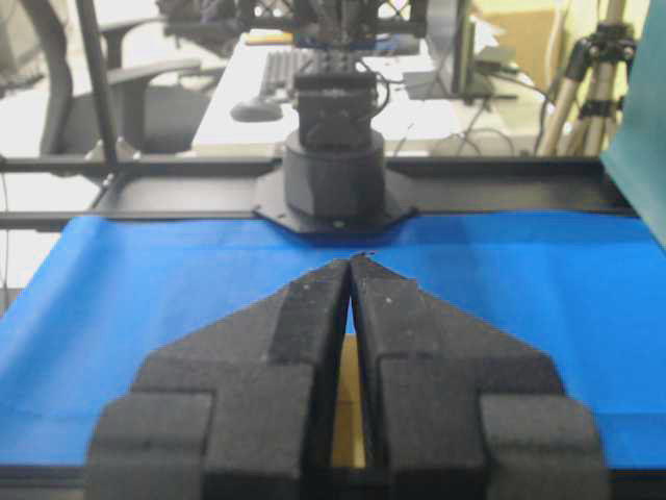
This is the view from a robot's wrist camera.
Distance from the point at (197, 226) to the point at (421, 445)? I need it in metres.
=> Around 0.600 metres
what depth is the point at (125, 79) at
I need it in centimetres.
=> Around 145.8 centimetres
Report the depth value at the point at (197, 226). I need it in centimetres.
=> Around 65.9 centimetres
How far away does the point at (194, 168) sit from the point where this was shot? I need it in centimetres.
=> Around 78.6 centimetres
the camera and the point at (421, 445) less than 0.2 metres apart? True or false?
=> True
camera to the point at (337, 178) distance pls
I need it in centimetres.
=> Around 61.1 centimetres
